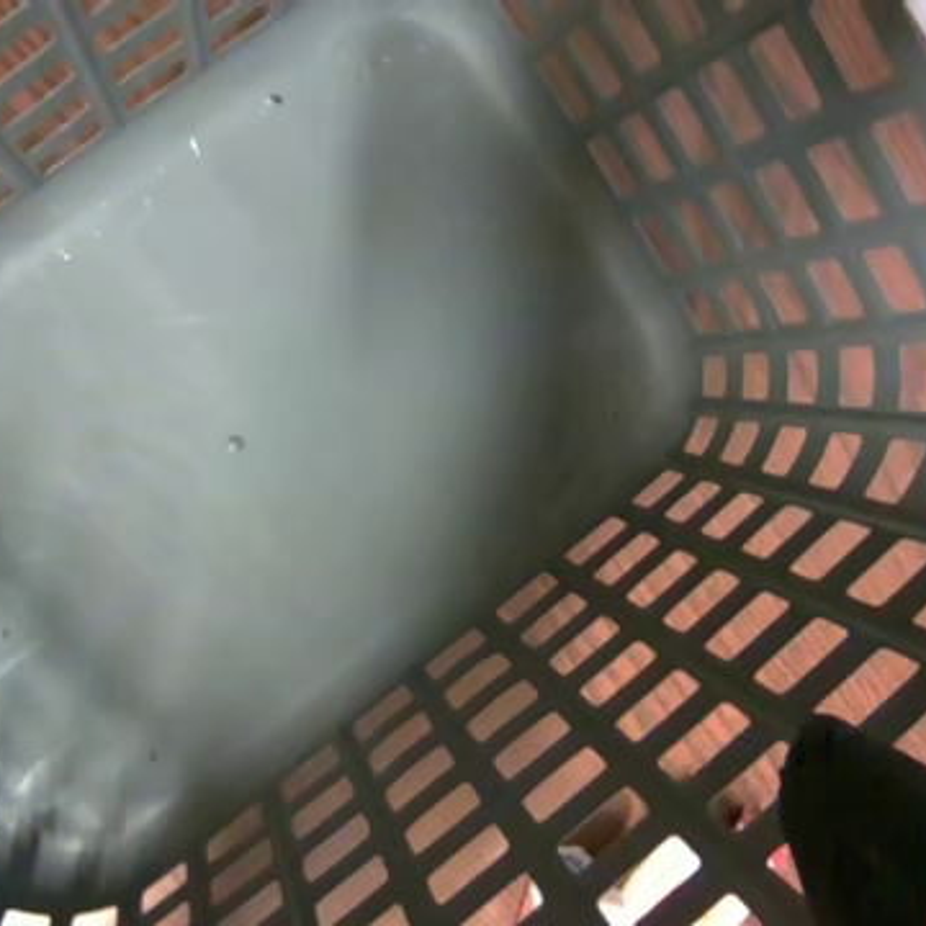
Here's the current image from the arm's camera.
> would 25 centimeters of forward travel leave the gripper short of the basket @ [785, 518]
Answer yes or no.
No.
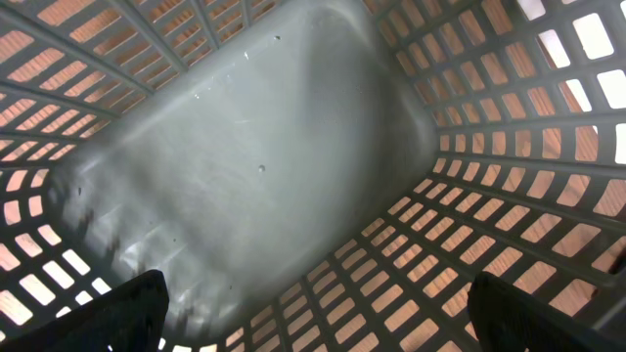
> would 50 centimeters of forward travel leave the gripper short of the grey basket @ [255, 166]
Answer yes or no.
No.
